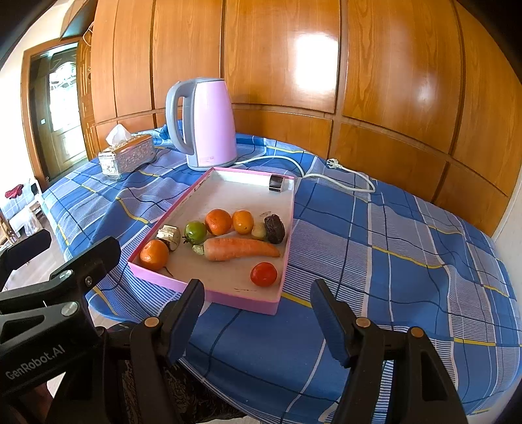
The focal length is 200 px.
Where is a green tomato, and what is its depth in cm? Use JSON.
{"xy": [194, 230], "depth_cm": 26.7}
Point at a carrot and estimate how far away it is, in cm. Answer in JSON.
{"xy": [227, 248], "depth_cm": 24.7}
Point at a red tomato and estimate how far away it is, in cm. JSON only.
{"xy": [263, 276], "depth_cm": 22.3}
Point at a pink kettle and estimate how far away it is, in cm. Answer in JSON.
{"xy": [207, 142], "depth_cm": 45.0}
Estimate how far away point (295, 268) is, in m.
0.260
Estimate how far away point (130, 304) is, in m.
0.205
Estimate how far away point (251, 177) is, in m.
0.426
